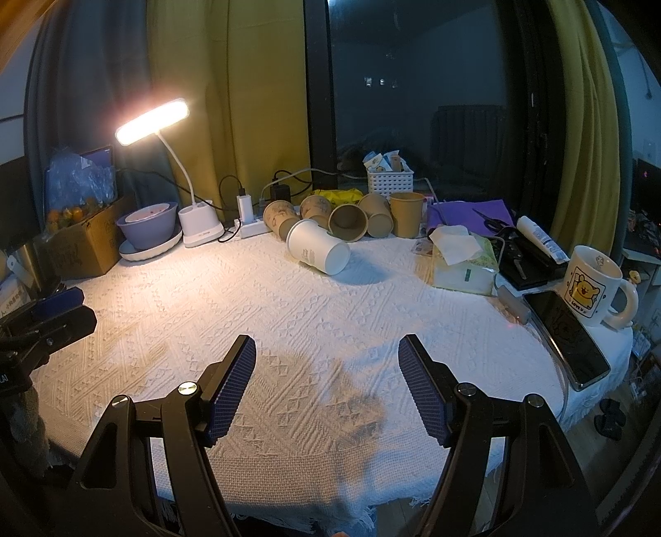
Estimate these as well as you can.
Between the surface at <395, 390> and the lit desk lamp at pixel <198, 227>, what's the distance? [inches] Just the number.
21.3
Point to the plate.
<153, 253>
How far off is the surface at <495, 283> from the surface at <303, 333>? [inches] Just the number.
10.5
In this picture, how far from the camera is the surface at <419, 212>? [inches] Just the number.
17.9
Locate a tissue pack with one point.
<462, 264>
